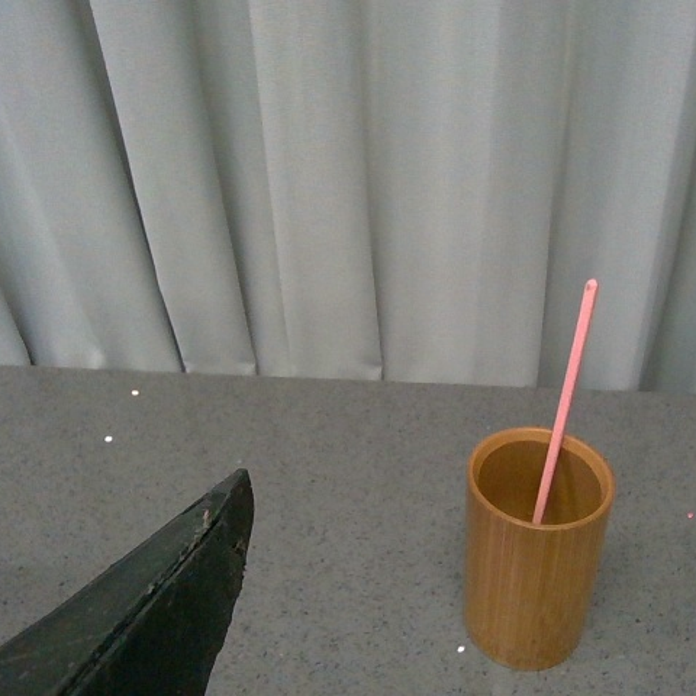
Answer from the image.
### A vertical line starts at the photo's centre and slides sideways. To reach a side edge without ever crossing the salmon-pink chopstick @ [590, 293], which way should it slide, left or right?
left

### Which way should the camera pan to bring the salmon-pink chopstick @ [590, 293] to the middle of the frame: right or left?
right

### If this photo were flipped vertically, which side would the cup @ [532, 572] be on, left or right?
right

